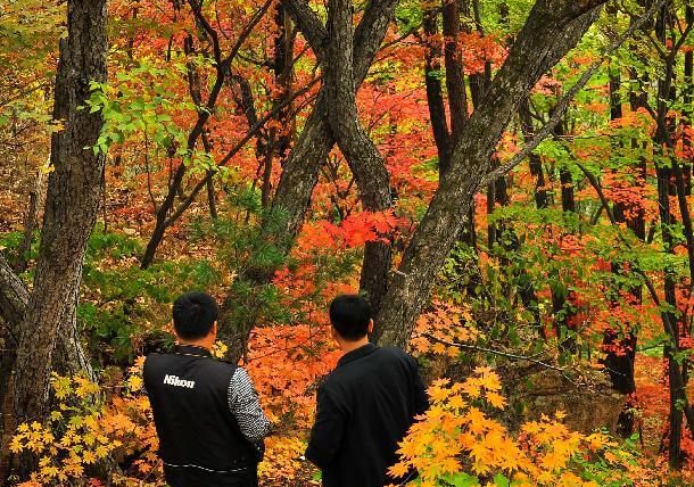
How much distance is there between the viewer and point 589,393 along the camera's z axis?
10.8m

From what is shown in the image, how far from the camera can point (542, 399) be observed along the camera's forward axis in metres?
10.4

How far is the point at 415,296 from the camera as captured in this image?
5.86 m

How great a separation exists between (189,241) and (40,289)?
6.10 metres

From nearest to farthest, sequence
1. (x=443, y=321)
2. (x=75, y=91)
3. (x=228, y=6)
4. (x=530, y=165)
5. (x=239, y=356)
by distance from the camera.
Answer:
(x=75, y=91), (x=239, y=356), (x=443, y=321), (x=228, y=6), (x=530, y=165)

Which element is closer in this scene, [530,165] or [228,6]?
[228,6]

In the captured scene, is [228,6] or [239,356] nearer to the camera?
[239,356]

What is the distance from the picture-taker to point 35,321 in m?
6.29

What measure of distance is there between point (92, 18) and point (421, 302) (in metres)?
3.57

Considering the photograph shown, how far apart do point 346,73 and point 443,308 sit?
3.99 m

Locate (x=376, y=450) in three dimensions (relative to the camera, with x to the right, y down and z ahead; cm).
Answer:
(16, 117, 360)

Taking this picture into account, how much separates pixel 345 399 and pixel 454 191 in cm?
264

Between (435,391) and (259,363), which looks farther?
(259,363)

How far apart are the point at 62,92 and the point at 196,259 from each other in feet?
13.0

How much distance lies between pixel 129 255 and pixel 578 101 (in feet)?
33.7

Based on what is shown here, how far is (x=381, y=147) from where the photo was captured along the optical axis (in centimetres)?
1417

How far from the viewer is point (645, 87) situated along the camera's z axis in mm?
9774

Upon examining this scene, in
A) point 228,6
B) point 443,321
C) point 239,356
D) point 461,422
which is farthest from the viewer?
point 228,6

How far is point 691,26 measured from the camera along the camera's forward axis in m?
8.49

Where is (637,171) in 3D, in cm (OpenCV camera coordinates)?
(507, -126, 1100)

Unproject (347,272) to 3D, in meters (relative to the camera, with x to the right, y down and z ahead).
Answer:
(0.02, 0.36, 7.87)

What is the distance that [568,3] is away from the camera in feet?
17.3

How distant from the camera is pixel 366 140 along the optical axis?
734 cm
